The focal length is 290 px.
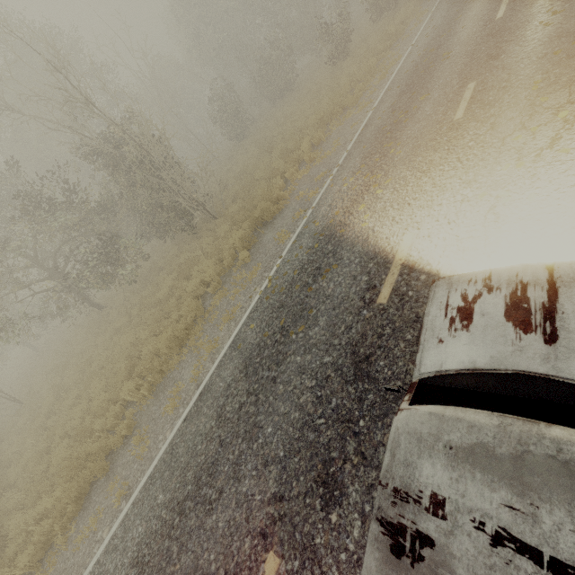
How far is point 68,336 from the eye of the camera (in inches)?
806

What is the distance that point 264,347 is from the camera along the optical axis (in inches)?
228

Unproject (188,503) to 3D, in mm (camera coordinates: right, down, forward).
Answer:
(-1573, 3423, 4555)

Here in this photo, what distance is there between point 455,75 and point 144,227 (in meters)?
17.2

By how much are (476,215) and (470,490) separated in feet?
13.7

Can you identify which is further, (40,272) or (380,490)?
(40,272)

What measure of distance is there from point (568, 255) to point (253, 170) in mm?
15898

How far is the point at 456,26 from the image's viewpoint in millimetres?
10047

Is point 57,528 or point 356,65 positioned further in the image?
point 356,65

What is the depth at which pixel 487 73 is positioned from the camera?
682 centimetres

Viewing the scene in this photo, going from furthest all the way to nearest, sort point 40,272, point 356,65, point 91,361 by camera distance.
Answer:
point 40,272
point 356,65
point 91,361

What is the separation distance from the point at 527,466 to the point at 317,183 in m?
9.57

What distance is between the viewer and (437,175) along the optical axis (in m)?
5.64

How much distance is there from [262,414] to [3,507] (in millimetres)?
9917

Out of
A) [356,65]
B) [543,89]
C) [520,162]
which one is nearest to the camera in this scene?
[520,162]

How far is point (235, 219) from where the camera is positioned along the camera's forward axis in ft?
42.7

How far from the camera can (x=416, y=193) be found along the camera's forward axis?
5.70 metres

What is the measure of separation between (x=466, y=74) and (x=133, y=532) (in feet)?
40.8

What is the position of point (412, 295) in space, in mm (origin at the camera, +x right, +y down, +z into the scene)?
(1866, 114, 4281)

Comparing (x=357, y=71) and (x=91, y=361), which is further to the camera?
(x=357, y=71)

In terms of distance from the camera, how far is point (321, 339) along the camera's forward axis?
193 inches

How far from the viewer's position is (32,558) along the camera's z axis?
631 cm

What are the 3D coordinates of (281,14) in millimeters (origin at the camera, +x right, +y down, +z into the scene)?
(-496, -23163, 24422)
